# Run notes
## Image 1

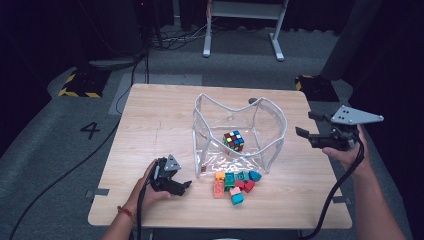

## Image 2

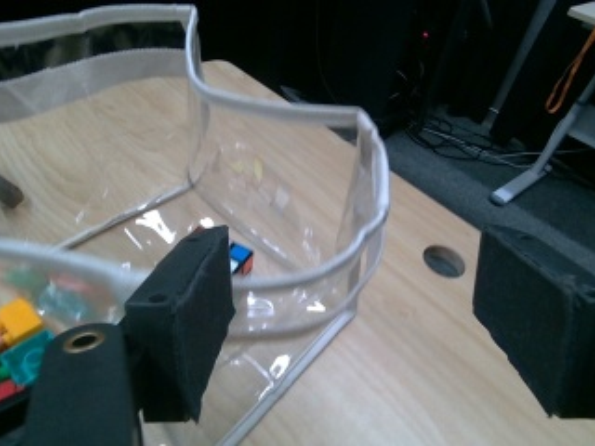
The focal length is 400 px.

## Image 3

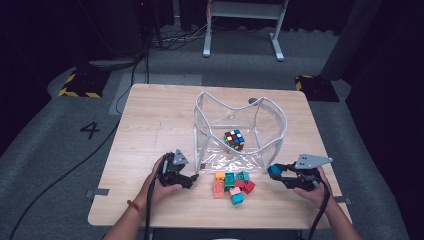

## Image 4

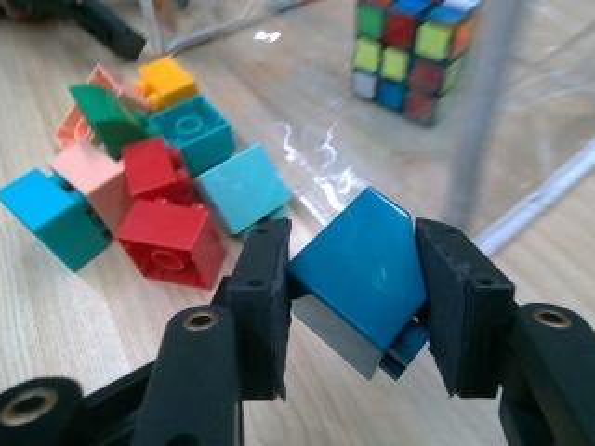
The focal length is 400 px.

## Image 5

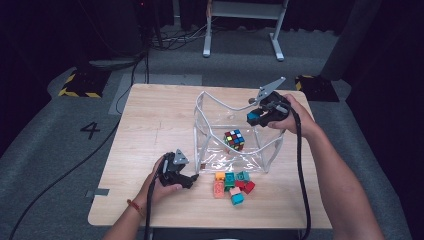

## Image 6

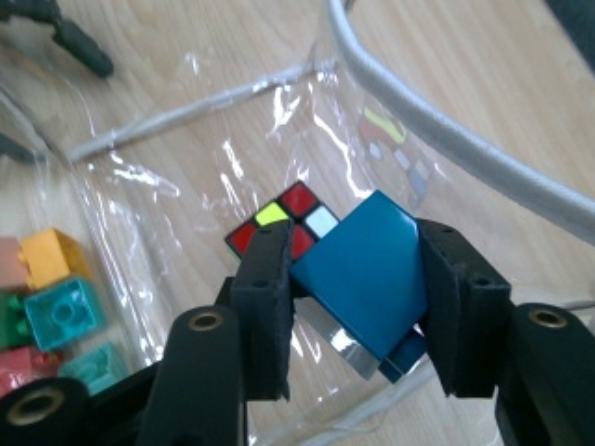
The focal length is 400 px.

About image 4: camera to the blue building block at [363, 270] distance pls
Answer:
0.095 m
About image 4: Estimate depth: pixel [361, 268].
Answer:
0.095 m
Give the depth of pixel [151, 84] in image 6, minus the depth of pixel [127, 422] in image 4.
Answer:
0.248 m
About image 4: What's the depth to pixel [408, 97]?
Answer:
0.220 m
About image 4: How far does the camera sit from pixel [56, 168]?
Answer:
0.176 m
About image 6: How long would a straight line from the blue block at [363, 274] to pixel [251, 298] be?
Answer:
0.032 m
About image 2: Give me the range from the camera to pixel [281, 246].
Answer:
0.430 m
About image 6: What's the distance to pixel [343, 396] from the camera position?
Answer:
0.253 m
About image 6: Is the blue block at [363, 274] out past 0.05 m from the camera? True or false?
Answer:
true
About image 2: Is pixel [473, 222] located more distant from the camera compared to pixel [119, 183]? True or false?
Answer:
true
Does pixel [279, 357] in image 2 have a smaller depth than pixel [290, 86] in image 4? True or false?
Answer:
false
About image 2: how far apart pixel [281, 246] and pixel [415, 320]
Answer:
0.155 m
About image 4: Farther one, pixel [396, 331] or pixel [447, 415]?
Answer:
pixel [447, 415]
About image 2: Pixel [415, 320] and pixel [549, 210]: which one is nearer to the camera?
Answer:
pixel [415, 320]
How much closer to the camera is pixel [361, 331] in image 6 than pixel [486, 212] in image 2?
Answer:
1.512 m
